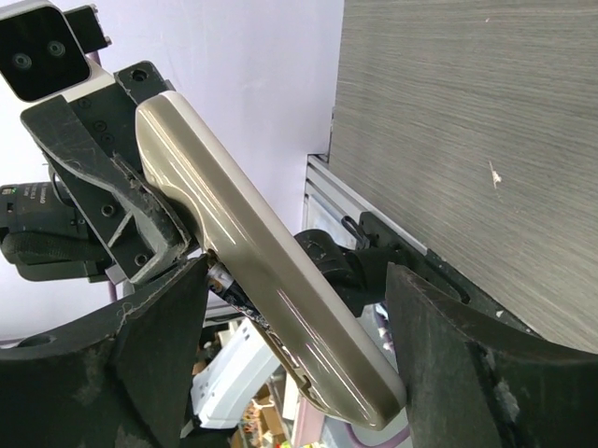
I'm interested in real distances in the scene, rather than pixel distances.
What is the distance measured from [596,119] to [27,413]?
12.24 inches

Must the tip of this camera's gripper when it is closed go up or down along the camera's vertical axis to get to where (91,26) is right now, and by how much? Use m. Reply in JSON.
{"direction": "up", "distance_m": 0.127}

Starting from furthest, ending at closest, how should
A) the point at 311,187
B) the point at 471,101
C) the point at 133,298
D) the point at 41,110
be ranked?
the point at 311,187 → the point at 471,101 → the point at 41,110 → the point at 133,298

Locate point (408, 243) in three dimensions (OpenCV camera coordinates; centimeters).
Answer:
(12.3, 2.1, 45.1)

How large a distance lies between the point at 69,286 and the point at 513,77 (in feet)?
2.215

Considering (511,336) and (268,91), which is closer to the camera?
(511,336)

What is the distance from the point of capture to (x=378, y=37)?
46.8cm

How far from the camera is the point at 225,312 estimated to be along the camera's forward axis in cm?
69.2

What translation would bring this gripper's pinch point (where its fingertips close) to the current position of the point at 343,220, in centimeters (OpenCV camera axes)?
(6.2, -2.2, 41.1)

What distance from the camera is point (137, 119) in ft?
0.441

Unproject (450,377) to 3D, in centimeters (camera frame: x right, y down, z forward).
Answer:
(3.0, 3.1, 8.0)

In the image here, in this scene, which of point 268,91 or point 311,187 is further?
point 311,187

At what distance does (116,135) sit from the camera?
0.212 metres

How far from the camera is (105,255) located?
29.3cm

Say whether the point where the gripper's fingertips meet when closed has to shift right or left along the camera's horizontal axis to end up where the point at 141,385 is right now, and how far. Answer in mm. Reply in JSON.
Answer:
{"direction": "left", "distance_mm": 32}

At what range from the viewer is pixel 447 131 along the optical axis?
37.7cm

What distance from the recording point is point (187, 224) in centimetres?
14.2

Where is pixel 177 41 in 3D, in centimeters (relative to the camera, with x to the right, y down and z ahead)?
(-16.7, -25.1, 55.4)

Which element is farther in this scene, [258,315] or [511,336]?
[258,315]

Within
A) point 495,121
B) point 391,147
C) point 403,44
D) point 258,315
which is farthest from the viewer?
point 391,147

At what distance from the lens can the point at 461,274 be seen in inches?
14.94

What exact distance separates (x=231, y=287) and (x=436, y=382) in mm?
73

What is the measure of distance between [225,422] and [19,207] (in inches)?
12.99

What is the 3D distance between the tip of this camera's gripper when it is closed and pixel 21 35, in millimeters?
183

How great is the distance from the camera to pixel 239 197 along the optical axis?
0.123 m

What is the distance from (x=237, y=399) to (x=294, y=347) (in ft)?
1.236

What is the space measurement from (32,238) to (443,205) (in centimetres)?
34.2
